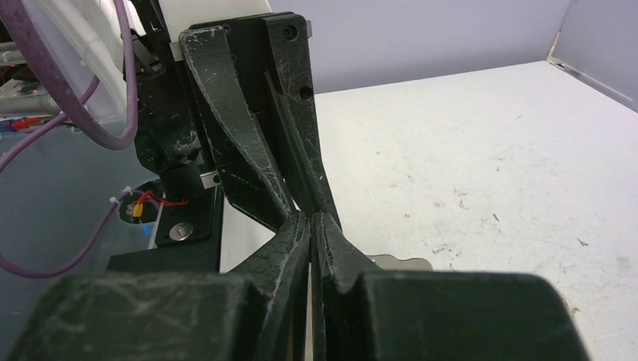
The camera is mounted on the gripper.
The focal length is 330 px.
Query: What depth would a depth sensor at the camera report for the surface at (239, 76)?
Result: roughly 0.177 metres
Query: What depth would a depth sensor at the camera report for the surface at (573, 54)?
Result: roughly 0.708 metres
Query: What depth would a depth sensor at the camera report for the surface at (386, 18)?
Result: roughly 0.663 metres
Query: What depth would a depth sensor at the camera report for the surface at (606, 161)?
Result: roughly 0.472 metres
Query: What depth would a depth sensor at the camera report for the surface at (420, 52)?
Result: roughly 0.722 metres
